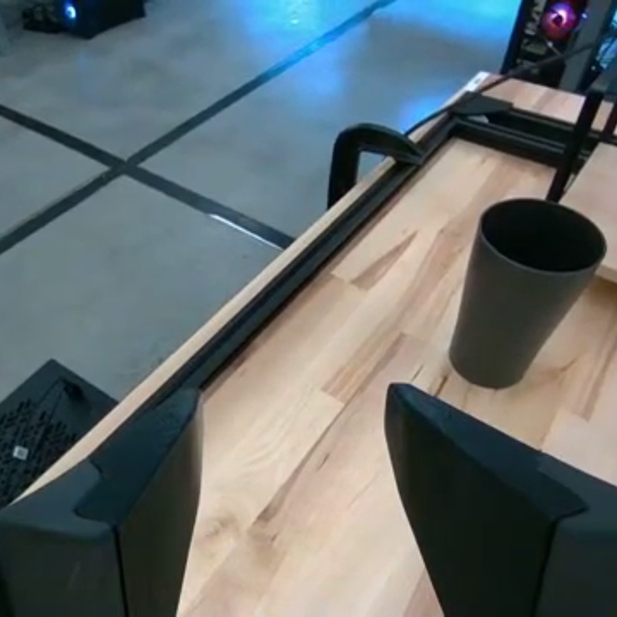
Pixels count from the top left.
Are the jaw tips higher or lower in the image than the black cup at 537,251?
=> The jaw tips are lower in the image.
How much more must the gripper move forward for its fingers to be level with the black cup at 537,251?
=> 11.7 in.
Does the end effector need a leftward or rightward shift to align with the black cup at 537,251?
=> Right, as far as I can tell.
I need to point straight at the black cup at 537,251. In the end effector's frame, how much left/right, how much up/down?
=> It's 8.1 in to the right and 1.5 in down in the gripper's frame.
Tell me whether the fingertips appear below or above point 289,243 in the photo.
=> In the photo, the fingertips are below point 289,243.
